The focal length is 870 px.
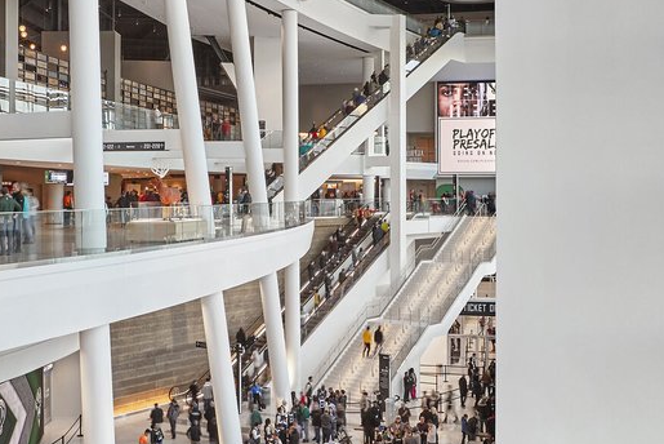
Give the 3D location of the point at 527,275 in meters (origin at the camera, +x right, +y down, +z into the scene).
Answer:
(0.43, 0.12, 1.92)

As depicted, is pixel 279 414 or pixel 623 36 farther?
pixel 279 414

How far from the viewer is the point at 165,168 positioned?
75.6 ft

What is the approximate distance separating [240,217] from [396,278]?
36.0 ft

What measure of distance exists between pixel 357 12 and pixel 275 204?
1017 cm

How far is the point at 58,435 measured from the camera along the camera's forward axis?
19.3 metres

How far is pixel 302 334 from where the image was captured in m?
23.3

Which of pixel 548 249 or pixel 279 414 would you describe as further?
pixel 279 414

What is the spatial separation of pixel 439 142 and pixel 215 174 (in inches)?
363

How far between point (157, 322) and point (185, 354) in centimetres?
143

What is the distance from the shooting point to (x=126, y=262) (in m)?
11.0

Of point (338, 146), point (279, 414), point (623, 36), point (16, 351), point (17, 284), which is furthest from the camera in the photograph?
point (338, 146)

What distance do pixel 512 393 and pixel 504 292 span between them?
0.22 meters

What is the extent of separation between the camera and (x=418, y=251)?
1172 inches

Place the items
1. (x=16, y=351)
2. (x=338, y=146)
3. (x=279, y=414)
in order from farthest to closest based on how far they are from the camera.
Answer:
(x=338, y=146)
(x=279, y=414)
(x=16, y=351)

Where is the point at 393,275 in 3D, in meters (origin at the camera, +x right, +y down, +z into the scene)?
(1.81, 1.56, 25.61)

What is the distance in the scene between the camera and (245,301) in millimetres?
25626

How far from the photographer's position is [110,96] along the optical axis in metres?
27.3

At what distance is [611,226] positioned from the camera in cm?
190

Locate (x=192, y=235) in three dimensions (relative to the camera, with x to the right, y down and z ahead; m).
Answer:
(-2.11, 0.20, 13.20)

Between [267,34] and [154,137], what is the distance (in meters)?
7.95

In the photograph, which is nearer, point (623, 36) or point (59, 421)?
point (623, 36)

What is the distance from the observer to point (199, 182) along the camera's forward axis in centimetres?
1504
